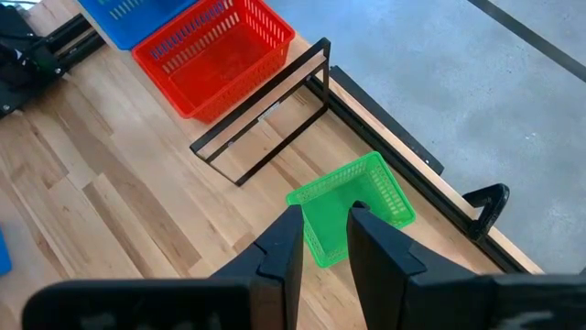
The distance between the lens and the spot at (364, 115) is 50.6 centimeters.
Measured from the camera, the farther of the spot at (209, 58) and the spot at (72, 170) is the spot at (72, 170).
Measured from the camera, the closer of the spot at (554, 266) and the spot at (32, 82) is the spot at (32, 82).
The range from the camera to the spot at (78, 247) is 47.9 centimeters.
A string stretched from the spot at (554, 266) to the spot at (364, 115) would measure 128.0 centimeters.
